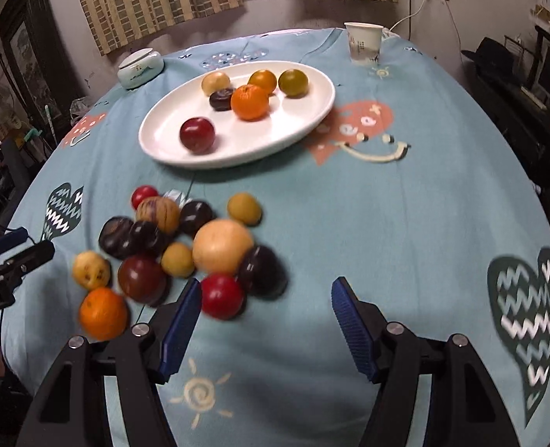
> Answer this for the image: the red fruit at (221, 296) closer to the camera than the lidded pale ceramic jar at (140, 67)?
yes
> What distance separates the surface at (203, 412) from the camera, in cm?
Close to 11.8 centimetres.
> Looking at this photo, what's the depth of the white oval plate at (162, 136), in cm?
The camera is 27.8 centimetres from the white oval plate at (162, 136).
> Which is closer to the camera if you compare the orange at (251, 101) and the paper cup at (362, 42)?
The orange is nearer the lens.
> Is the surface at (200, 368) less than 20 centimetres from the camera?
yes
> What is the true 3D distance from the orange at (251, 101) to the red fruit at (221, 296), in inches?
Looks like 8.4 inches.
